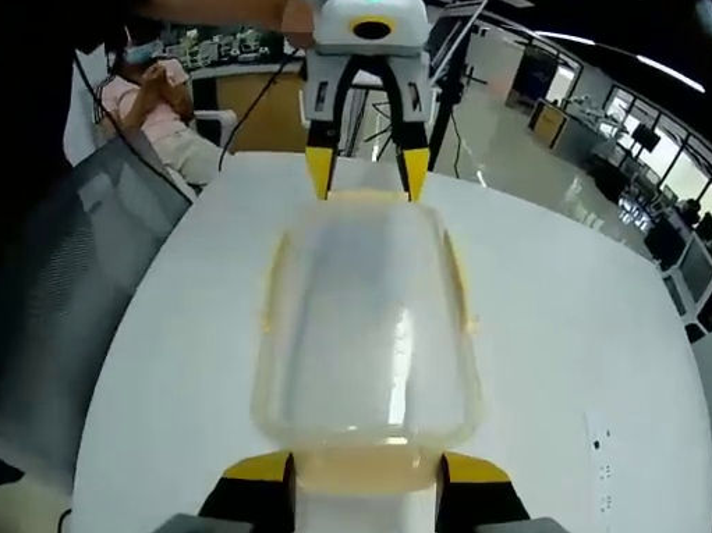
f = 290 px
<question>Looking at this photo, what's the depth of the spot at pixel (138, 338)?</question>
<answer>~250 mm</answer>
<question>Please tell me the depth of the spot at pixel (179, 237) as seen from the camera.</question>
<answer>~357 mm</answer>
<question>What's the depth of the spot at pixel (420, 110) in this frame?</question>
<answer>~198 mm</answer>
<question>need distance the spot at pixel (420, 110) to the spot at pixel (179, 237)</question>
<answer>~341 mm</answer>
